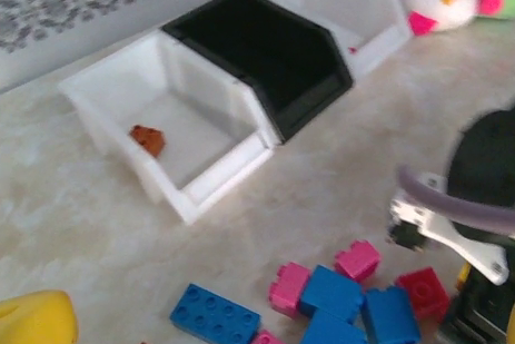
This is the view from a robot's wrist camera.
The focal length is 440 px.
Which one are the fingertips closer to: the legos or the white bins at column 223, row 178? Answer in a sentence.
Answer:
Of the legos and the white bins, the one closer to the gripper's fingertips is the legos.
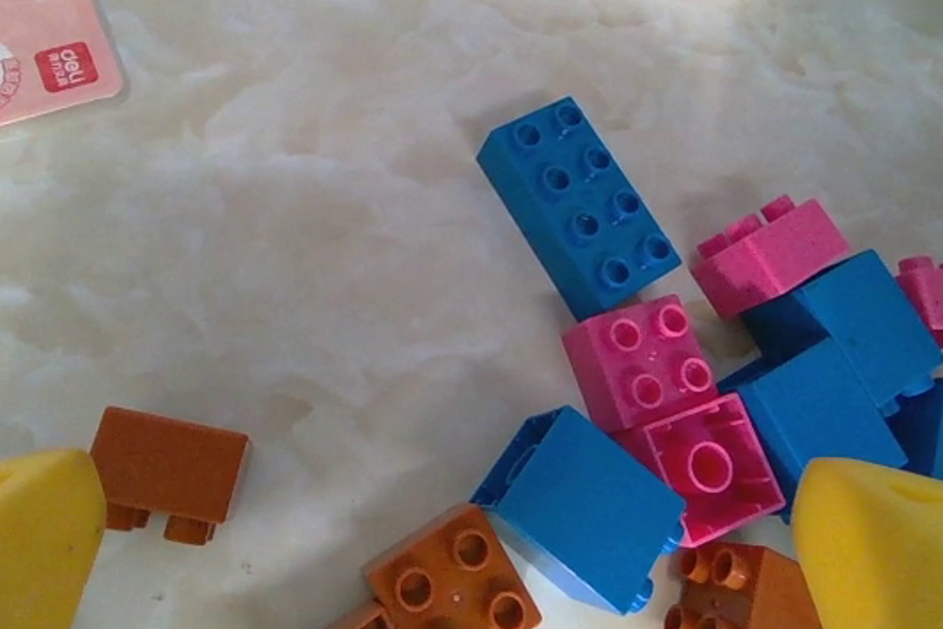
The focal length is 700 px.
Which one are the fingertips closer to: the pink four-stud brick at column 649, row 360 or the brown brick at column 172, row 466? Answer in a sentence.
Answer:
Of the pink four-stud brick at column 649, row 360 and the brown brick at column 172, row 466, the one closer to the gripper's fingertips is the brown brick.
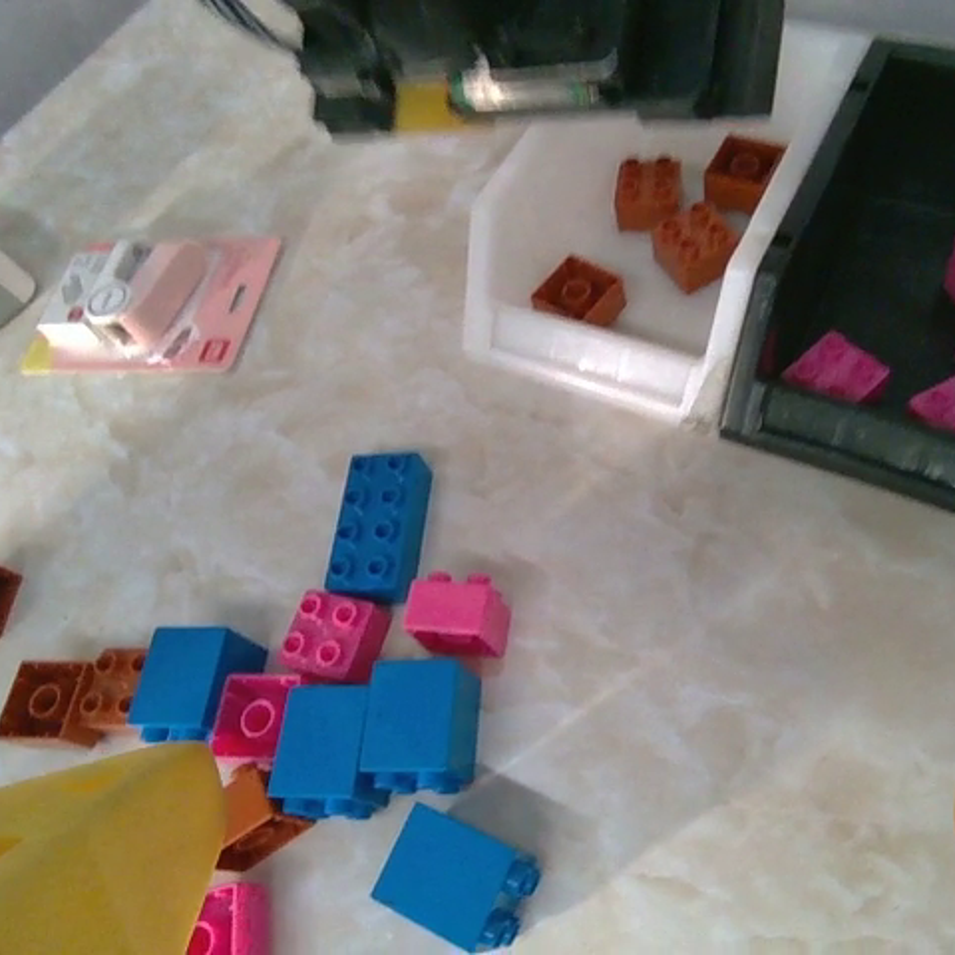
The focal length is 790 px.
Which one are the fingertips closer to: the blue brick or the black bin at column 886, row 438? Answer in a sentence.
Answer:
Of the blue brick and the black bin, the one closer to the gripper's fingertips is the blue brick.
